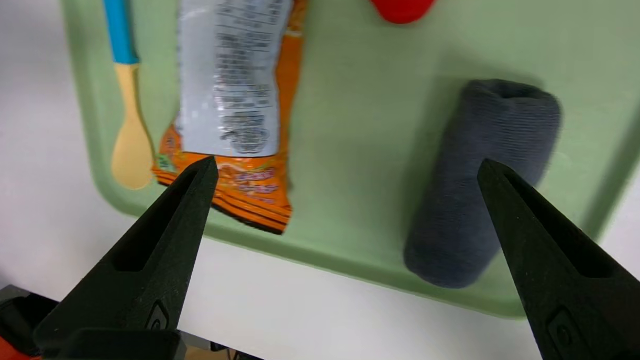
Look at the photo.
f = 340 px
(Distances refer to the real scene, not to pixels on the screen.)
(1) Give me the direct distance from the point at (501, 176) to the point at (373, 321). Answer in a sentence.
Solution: A straight line from the point at (501, 176) to the point at (373, 321) would be 21.4 centimeters long.
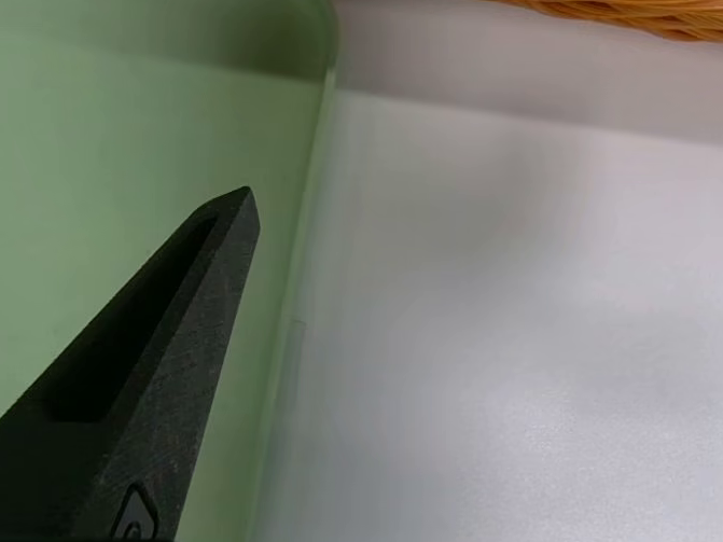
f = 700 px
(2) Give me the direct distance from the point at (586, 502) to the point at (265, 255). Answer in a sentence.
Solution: A straight line from the point at (586, 502) to the point at (265, 255) would be 14.1 centimeters long.
